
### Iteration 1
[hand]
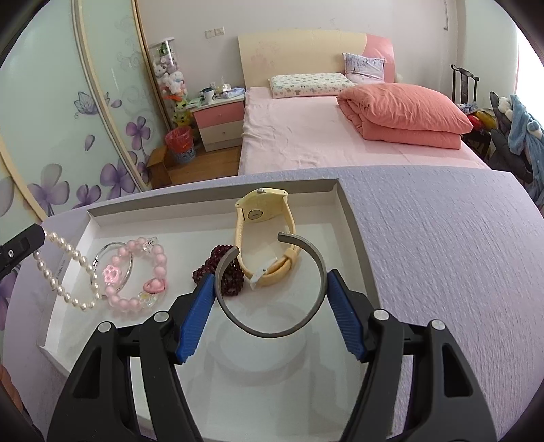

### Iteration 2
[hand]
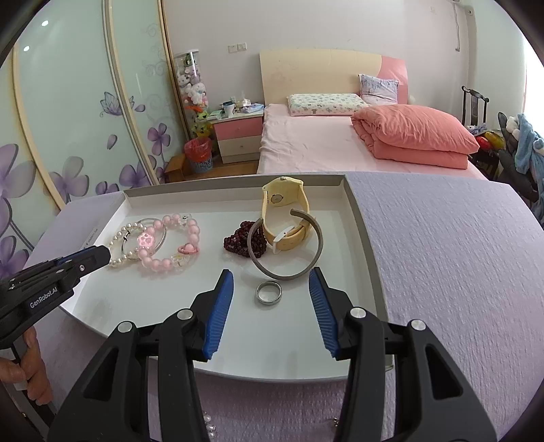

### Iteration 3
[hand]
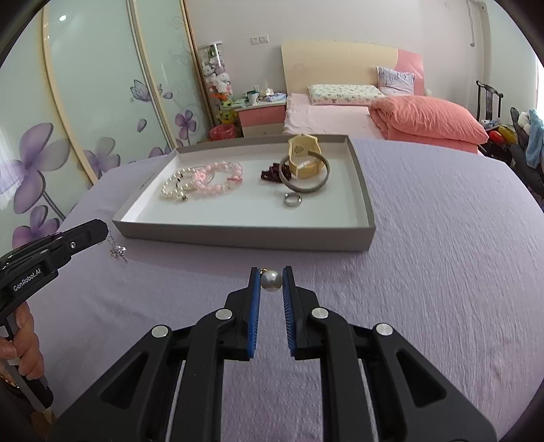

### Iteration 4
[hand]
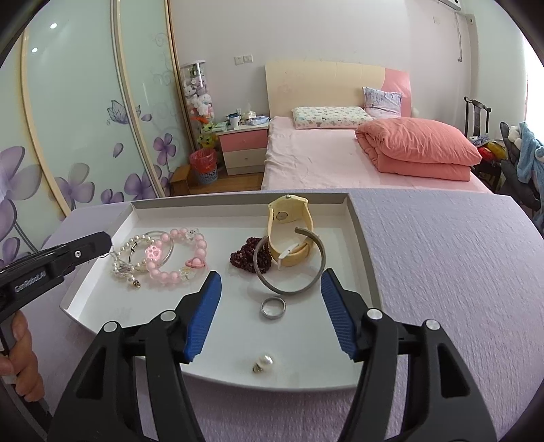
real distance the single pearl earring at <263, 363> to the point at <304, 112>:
176.8 cm.
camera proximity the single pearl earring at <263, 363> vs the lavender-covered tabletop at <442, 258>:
The single pearl earring.
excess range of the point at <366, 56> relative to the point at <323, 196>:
117.1 cm.
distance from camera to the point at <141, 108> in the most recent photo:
119.1 cm.
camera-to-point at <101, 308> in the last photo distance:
17.1 cm.
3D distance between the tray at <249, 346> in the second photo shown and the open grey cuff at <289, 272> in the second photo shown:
7.4 cm.
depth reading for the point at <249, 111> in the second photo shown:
166.4 cm.
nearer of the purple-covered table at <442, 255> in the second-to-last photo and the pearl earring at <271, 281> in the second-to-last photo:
The pearl earring.
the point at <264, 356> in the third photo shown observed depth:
13.6 cm.
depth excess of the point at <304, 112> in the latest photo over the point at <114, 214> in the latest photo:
123.4 cm.
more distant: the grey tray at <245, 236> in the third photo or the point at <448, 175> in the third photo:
The point at <448, 175> in the third photo.
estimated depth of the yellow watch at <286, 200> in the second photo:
24.1 cm.
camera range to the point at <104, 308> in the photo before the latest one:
17.4 cm.
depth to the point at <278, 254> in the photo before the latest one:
20.3 cm.
